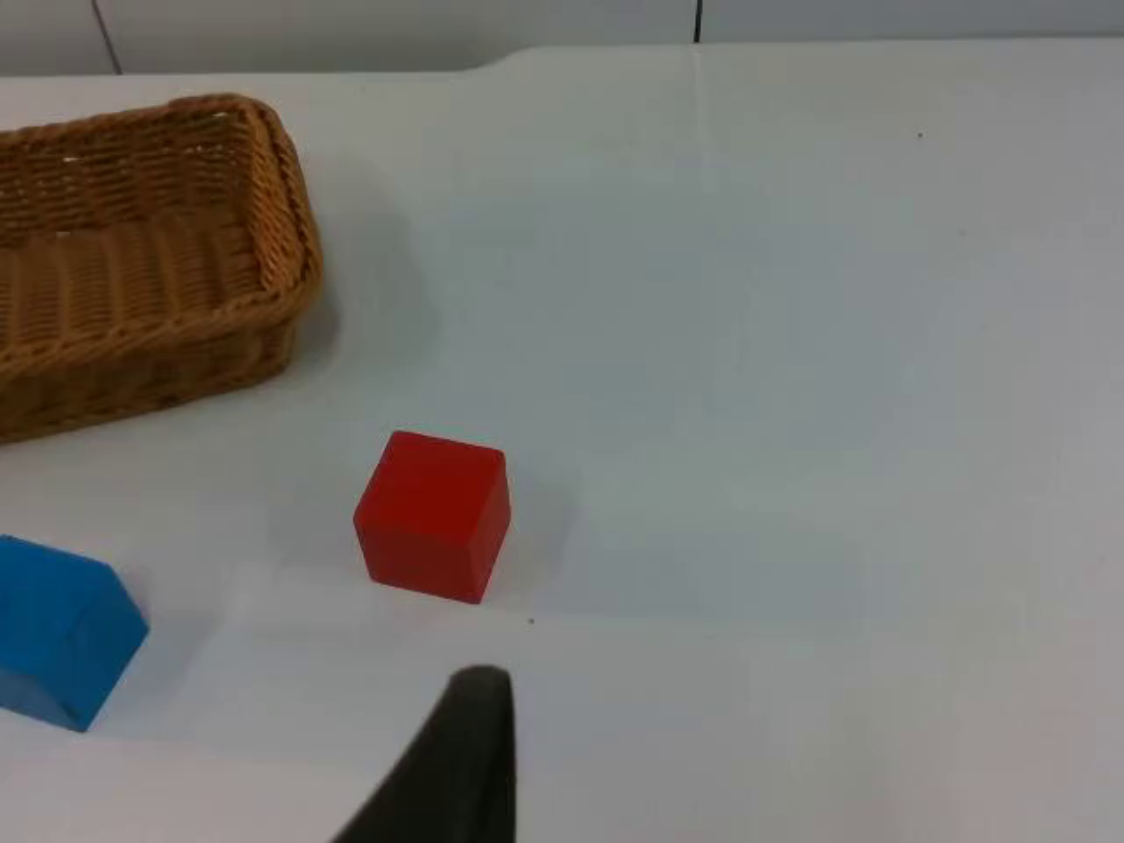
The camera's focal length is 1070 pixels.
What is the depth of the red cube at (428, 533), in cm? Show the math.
Physical size ~ 6.6 cm
Edge pixels: (416, 590), (449, 439)
Size in the image = sqrt((449 - 416)**2 + (590 - 439)**2) = 155 px
Distance from the camera = focal length * physical size / size in the image = 1070 * 6.6 / 155 = 45.6 cm
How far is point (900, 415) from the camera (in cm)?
51.7
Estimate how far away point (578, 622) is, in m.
0.446
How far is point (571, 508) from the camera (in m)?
0.484
